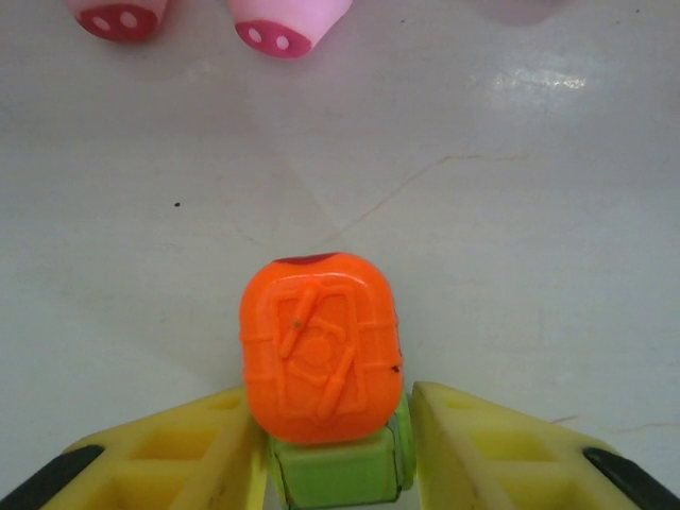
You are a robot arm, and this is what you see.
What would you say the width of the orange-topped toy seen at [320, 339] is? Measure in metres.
approx. 0.024 metres

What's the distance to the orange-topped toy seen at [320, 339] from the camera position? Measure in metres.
approx. 0.064 metres

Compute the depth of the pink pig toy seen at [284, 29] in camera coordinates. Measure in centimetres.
approx. 9.1 centimetres

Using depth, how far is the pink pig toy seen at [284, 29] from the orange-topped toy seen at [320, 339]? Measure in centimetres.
approx. 6.9 centimetres

